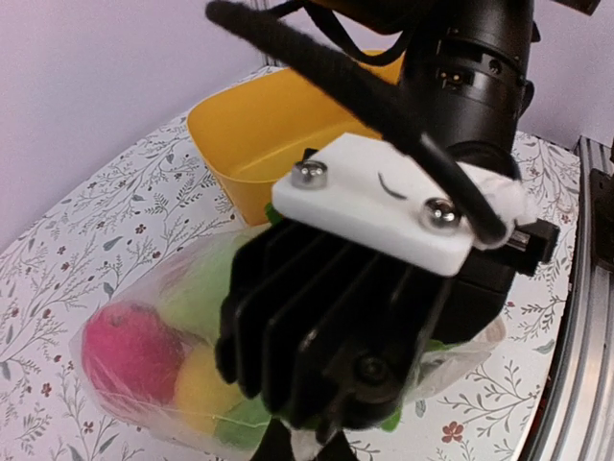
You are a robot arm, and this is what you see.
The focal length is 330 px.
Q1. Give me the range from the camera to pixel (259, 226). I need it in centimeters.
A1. 28.6 cm

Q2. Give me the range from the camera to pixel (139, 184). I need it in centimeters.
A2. 46.3 cm

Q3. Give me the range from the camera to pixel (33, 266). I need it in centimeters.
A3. 37.2 cm

